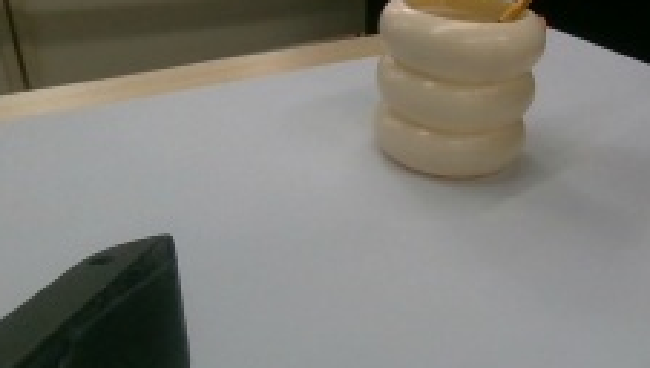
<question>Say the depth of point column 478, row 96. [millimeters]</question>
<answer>Depth: 360 mm.</answer>
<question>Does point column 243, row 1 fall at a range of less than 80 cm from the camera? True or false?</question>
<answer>false</answer>
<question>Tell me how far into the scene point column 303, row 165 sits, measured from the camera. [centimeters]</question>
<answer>Maybe 40.4 cm.</answer>
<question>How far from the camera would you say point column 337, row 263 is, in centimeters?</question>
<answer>It's roughly 31.5 cm from the lens.</answer>
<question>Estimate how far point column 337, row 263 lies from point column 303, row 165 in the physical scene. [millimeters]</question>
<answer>The distance is about 104 mm.</answer>
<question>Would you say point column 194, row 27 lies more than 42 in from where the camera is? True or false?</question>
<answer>true</answer>
